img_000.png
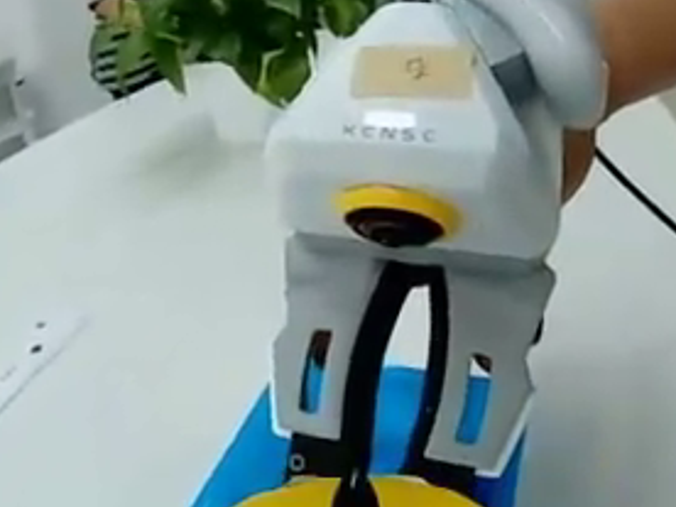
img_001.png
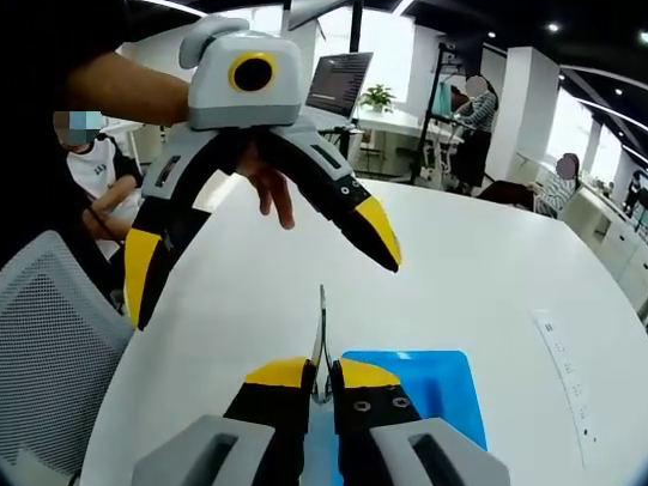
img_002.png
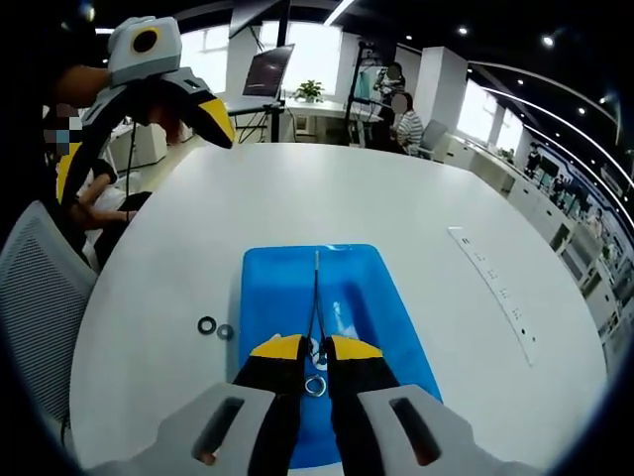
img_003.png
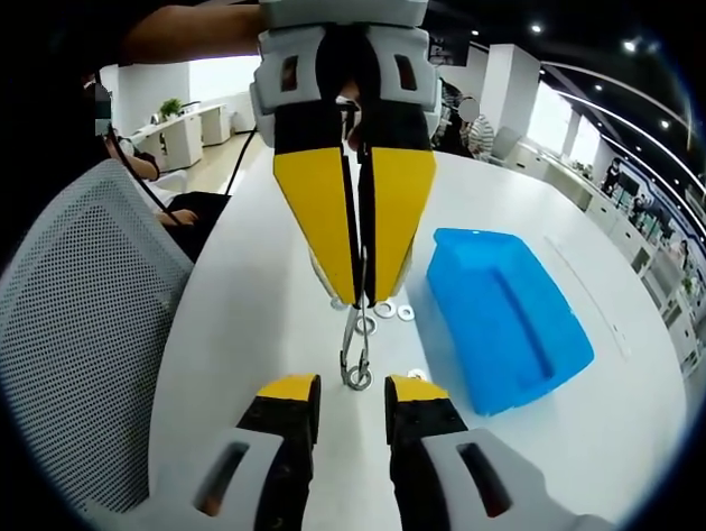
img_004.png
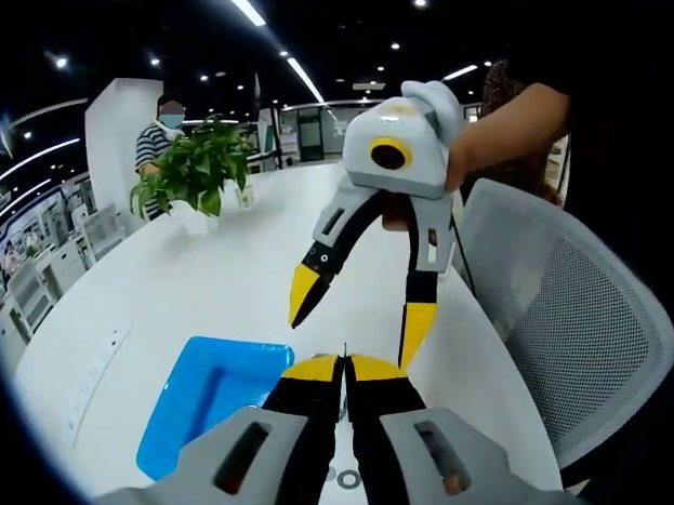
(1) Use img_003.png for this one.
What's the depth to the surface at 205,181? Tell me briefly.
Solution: I'd say 2047 mm.
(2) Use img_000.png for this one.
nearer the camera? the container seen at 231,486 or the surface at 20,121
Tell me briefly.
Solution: The container seen at 231,486 is closer.
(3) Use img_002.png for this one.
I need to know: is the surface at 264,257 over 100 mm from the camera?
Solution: yes
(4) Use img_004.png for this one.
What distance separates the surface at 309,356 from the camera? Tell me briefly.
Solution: It's roughly 238 mm from the lens.
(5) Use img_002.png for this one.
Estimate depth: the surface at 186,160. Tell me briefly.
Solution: It's 468 mm away.
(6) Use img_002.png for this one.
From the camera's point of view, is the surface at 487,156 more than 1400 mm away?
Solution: yes
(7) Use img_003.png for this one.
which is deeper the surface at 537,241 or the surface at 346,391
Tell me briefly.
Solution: The more distant is the surface at 537,241.
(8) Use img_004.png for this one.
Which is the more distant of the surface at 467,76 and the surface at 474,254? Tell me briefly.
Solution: The surface at 467,76 is the farther one.
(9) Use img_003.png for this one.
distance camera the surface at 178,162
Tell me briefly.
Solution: The depth is 2347 mm.
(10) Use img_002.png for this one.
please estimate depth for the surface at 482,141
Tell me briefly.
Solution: Close to 3539 mm.
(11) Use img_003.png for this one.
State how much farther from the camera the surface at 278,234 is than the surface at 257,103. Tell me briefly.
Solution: Roughly 199 mm farther from the camera.
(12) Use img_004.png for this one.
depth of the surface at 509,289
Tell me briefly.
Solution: About 258 mm from the camera.
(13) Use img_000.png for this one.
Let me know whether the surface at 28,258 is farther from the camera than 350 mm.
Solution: yes
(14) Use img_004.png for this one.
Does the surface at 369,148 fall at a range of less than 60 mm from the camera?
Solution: no
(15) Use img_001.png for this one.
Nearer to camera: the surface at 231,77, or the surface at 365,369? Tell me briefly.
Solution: The surface at 365,369 is closer.
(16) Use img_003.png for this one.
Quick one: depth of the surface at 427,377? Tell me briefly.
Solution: 157 mm.
